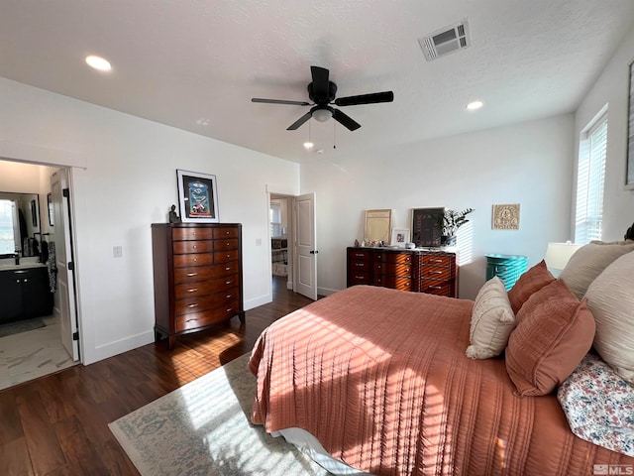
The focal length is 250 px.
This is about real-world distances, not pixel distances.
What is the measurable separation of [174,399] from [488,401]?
2246mm

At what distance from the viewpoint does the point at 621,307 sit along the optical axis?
957 mm

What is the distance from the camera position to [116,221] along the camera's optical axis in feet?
9.37

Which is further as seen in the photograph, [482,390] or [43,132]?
[43,132]

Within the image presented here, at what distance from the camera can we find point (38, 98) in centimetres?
234

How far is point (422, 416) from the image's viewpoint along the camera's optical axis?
1.11 meters

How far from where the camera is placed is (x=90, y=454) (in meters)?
1.60

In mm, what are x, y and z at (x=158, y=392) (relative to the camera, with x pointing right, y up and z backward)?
(-1370, -1327, -2184)

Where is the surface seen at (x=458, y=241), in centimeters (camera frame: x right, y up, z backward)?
(213, -5, -383)

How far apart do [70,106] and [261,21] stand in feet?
7.51

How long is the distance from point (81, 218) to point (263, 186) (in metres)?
2.51

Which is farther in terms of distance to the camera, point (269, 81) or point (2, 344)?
point (2, 344)

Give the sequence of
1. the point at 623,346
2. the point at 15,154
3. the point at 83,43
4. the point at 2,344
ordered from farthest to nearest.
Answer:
1. the point at 2,344
2. the point at 15,154
3. the point at 83,43
4. the point at 623,346

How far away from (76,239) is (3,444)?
5.46 feet

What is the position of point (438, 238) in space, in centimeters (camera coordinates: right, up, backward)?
(188, -1, -392)

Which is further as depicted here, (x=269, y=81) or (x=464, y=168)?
(x=464, y=168)

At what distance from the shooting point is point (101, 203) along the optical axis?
2.74m

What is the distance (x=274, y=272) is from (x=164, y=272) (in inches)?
185

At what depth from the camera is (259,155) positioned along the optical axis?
4.43 m

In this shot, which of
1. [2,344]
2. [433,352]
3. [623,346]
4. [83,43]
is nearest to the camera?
[623,346]

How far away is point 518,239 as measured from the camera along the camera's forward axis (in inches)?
135

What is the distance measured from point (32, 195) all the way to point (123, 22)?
4.14 metres

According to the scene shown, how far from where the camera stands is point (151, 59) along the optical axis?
193 centimetres
